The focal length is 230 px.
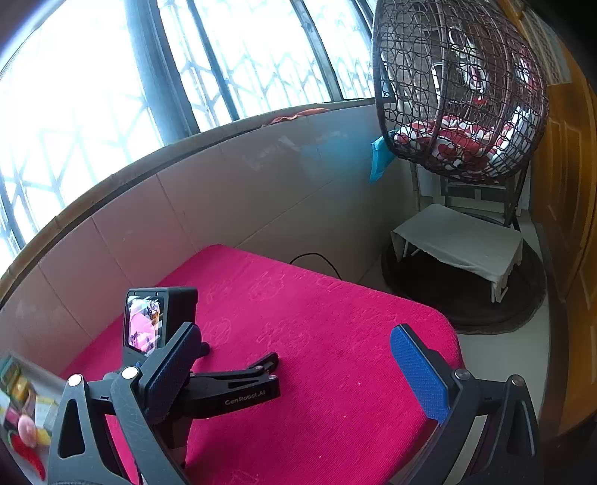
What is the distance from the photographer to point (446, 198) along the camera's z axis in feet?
4.860

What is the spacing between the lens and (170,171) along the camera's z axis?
50.0cm

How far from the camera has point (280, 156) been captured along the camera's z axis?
2.402 ft

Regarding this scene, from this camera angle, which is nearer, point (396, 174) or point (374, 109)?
point (374, 109)

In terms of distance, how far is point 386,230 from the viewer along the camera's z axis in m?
1.418

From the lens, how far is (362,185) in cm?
111.6

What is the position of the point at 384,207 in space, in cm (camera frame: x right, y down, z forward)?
(55.6, -31.2, 133.6)

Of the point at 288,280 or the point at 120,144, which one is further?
the point at 120,144

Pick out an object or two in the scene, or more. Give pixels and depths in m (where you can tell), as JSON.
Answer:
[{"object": "barred window", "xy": [186, 67]}, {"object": "small cloth-covered low table", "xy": [459, 238], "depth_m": 0.841}, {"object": "wicker hanging chair", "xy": [459, 93]}]

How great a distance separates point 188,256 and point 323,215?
0.570 metres

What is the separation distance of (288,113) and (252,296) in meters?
0.731

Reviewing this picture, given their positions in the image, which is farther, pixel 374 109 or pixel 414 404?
pixel 374 109

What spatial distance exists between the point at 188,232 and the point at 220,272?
0.645 feet

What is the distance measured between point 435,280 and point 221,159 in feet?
3.428

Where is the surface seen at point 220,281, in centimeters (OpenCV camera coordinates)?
(-14.6, 4.6, 43.2)

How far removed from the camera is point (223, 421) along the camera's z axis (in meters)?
0.196

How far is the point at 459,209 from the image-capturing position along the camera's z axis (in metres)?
1.423

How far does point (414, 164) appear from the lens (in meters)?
1.305
